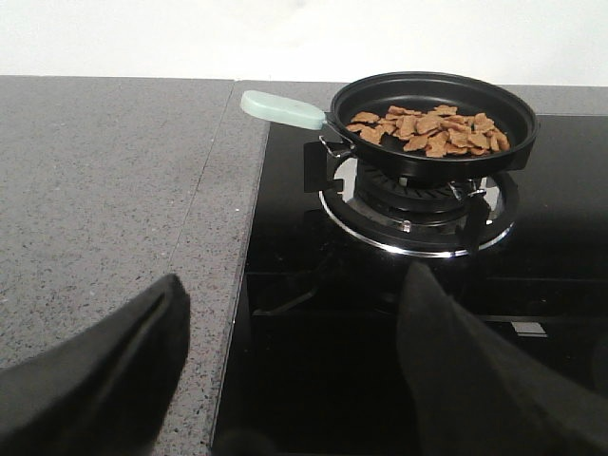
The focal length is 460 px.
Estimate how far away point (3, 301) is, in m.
0.340
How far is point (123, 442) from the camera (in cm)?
8.2
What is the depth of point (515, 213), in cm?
40.5
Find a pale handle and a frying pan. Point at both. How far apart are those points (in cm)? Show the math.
Pale handle: pixel (262, 104), depth ≈ 32.7 cm
Frying pan: pixel (419, 90), depth ≈ 45.6 cm
Gap across the image ≈ 14.7 cm
Depth gap = 45.6 - 32.7 = 12.9 cm
Distance = √(gap across the image² + depth gap²) = √(14.7² + 12.9²) = 19.6 cm
